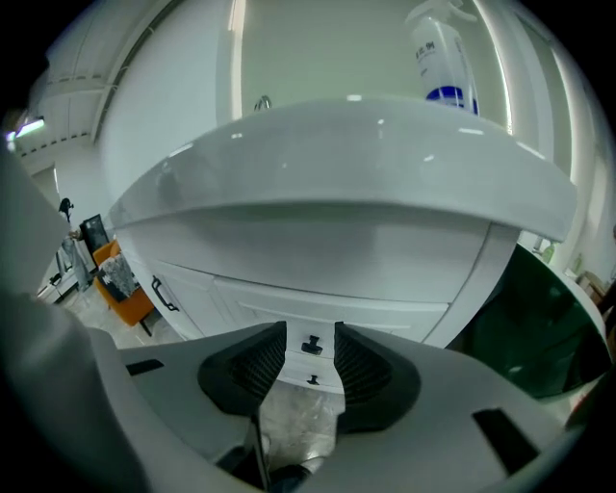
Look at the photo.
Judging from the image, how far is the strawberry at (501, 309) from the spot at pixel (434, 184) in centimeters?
No strawberry visible.

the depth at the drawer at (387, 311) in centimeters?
12.9 cm.

